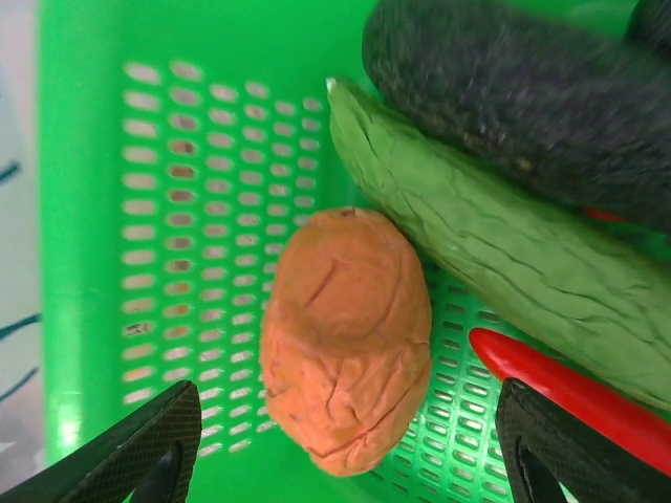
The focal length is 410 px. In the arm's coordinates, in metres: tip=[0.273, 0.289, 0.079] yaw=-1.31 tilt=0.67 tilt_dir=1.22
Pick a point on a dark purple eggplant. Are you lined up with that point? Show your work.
Dark purple eggplant: pixel (524, 95)
Going straight down, the gripper lands at: (396, 368)
Error right in the picture ~ 0.031 m
Error up in the picture ~ 0.070 m
Picture right, in the arm's axes = (cos(yaw), sin(yaw)) = (cos(-1.31), sin(-1.31)) = (0.258, -0.966)
Picture up, in the arm's axes = (-sin(yaw), cos(yaw)) = (0.966, 0.258)
Move = error right * picture right + error up * picture up = 0.031 * (0.258, -0.966) + 0.070 * (0.966, 0.258) = (0.076, -0.012) m
New position = tip + move = (0.273, 0.289) + (0.076, -0.012) = (0.349, 0.277) m
Length of the move = sqrt(0.076**2 + (-0.012)**2) = 0.077 m
Lined up (within 0.02 m)? 0.077 >= 0.02, so no
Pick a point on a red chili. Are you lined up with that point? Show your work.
Red chili: pixel (566, 393)
Going straight down, the gripper lands at: (396, 368)
Error right in the picture ~ 0.041 m
Error up in the picture ~ -0.005 m
Picture right, in the arm's axes = (cos(yaw), sin(yaw)) = (cos(-1.31), sin(-1.31)) = (0.258, -0.966)
Picture up, in the arm's axes = (-sin(yaw), cos(yaw)) = (0.966, 0.258)
Move = error right * picture right + error up * picture up = 0.041 * (0.258, -0.966) + (-0.005) * (0.966, 0.258) = (0.006, -0.041) m
New position = tip + move = (0.273, 0.289) + (0.006, -0.041) = (0.279, 0.248) m
Length of the move = sqrt(0.006**2 + (-0.041)**2) = 0.041 m
Lined up (within 0.02 m)? 0.041 >= 0.02, so no
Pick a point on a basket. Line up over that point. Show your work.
Basket: pixel (95, 209)
Going straight down, the gripper lands at: (396, 368)
Error right in the picture ~ -0.066 m
Error up in the picture ~ 0.045 m
Picture right, in the arm's axes = (cos(yaw), sin(yaw)) = (cos(-1.31), sin(-1.31)) = (0.258, -0.966)
Picture up, in the arm's axes = (-sin(yaw), cos(yaw)) = (0.966, 0.258)
Move = error right * picture right + error up * picture up = -0.066 * (0.258, -0.966) + 0.045 * (0.966, 0.258) = (0.026, 0.075) m
New position = tip + move = (0.273, 0.289) + (0.026, 0.075) = (0.299, 0.364) m
Length of the move = sqrt(0.026**2 + 0.075**2) = 0.079 m
Lined up already (within 0.02 m)? 0.079 >= 0.02, so no
